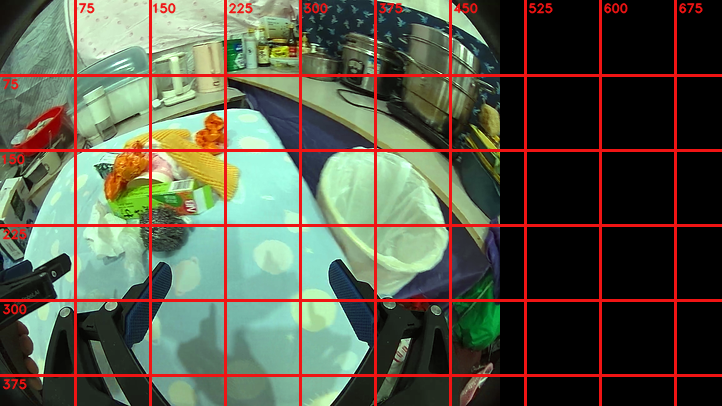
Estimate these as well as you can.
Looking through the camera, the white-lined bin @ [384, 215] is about 37 centimeters away.
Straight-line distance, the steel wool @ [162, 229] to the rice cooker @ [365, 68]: 80 centimeters.
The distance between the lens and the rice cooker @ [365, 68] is 48 centimeters.
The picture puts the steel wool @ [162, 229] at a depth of 21 centimeters.
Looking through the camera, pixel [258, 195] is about 30 centimeters away.
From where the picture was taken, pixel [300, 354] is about 16 centimeters away.
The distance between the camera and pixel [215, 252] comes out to 24 centimeters.
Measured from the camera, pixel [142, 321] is 7 centimeters away.
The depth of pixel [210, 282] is 21 centimeters.
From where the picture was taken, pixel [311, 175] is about 73 centimeters away.
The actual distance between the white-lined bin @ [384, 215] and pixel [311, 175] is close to 39 centimeters.
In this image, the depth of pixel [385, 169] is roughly 32 centimeters.
